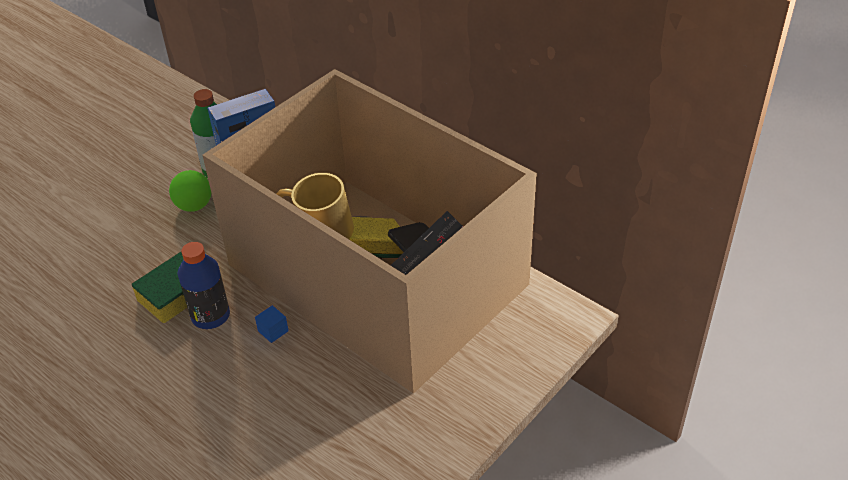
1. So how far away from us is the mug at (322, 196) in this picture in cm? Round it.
143 centimeters
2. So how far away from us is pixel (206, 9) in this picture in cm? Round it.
241 centimeters
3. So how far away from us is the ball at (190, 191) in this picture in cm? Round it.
159 centimeters
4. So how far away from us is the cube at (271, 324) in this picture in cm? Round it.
141 centimeters
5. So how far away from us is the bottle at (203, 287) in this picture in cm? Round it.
139 centimeters
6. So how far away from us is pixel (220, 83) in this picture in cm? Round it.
257 centimeters
